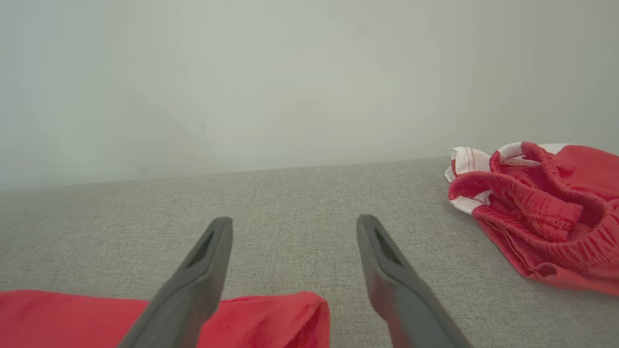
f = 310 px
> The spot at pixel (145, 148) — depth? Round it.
About 49 centimeters from the camera.
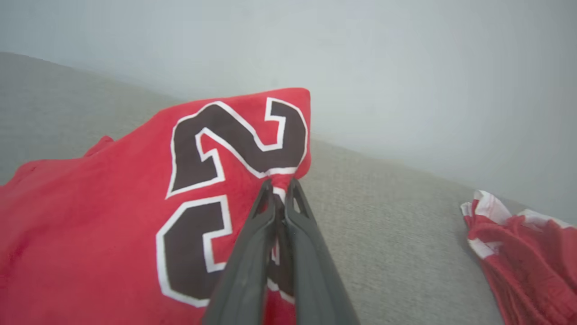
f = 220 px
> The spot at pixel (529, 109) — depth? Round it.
About 33 centimeters from the camera.
